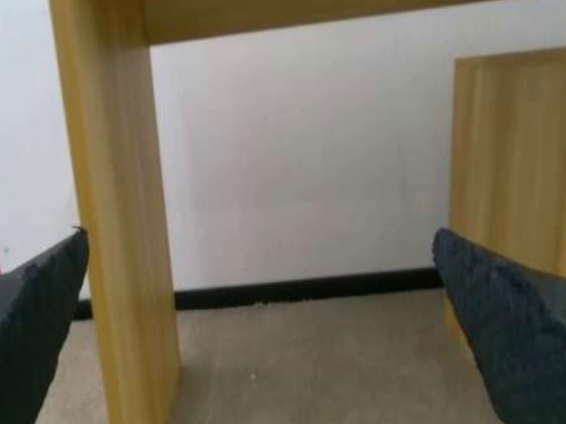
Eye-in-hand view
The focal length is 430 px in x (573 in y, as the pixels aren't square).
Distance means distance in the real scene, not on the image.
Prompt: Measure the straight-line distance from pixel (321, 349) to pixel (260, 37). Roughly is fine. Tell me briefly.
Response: Around 627 mm.

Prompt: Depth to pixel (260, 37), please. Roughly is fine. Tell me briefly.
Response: Its depth is about 1129 mm.

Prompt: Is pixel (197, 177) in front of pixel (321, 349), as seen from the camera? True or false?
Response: false

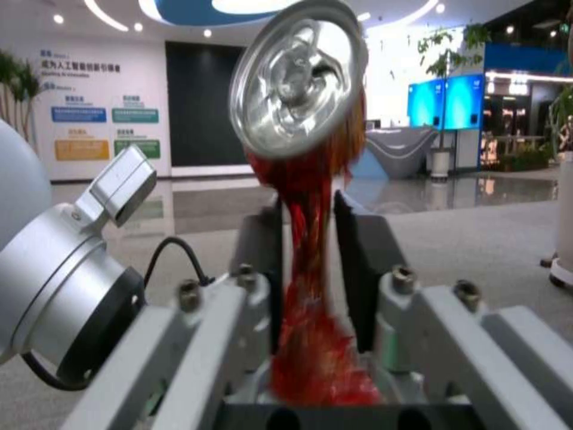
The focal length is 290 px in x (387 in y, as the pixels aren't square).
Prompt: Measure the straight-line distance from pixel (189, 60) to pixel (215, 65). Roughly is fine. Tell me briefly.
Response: Around 471 mm.

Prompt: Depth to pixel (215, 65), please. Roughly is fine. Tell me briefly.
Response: Its depth is about 5389 mm.

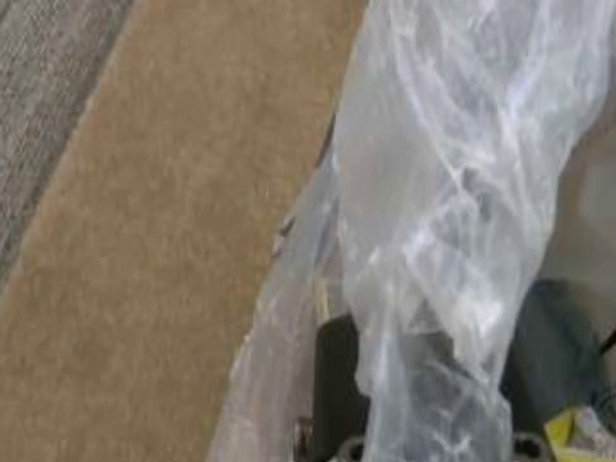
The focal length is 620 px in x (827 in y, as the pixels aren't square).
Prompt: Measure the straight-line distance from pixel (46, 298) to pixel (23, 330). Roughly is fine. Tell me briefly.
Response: Around 26 mm.

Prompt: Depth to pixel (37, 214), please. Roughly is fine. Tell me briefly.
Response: Its depth is about 525 mm.

